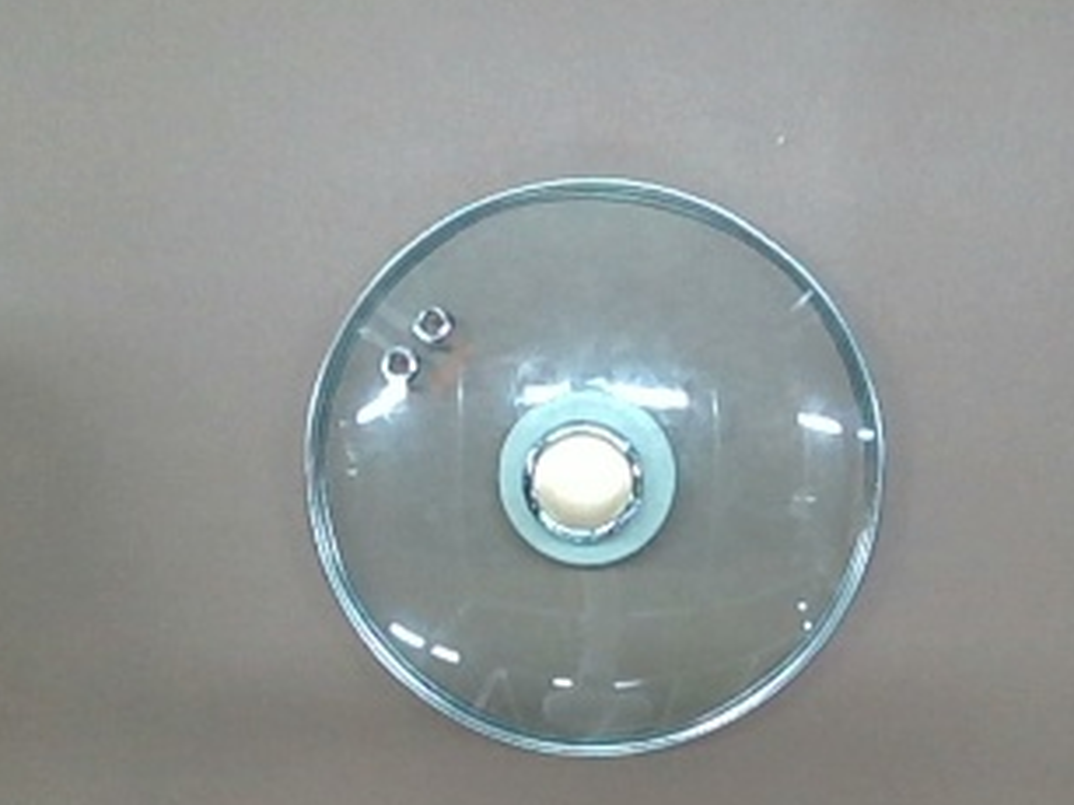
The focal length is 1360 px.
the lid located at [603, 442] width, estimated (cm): 23.8
